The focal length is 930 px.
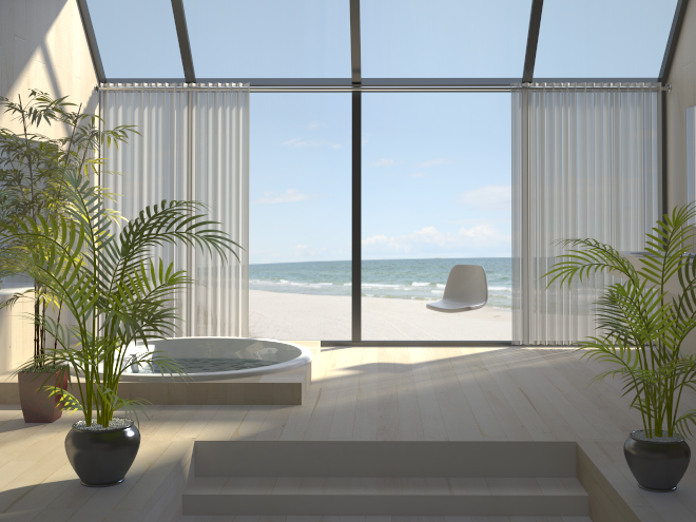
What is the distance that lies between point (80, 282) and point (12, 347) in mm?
2402

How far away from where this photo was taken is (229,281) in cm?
749

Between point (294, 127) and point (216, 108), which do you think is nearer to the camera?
point (216, 108)

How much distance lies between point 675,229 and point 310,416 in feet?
7.63

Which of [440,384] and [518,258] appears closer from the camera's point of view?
[440,384]

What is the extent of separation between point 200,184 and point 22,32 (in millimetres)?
1977

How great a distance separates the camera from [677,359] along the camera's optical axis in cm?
388

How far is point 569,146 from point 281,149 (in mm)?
10725

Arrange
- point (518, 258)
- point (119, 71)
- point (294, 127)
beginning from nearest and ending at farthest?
point (518, 258), point (119, 71), point (294, 127)

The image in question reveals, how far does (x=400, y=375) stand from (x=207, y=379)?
1.41 meters

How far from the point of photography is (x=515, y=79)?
7.41 m

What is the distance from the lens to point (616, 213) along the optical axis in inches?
289

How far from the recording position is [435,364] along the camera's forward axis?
264 inches

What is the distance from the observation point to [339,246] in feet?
58.3

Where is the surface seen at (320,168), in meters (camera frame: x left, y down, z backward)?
(0.53, -1.77, -17.67)

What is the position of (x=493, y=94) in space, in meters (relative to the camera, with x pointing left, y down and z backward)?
(-2.75, -3.15, -17.41)

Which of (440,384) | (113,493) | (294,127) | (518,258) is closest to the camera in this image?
(113,493)

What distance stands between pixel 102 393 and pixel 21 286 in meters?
2.80

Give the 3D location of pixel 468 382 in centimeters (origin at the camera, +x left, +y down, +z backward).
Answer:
(-77, 77, -604)

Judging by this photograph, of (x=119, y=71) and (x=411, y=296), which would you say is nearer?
(x=119, y=71)

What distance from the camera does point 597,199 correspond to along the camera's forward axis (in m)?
7.35

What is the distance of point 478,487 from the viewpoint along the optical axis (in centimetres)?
440

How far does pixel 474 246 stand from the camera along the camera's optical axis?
1765 cm
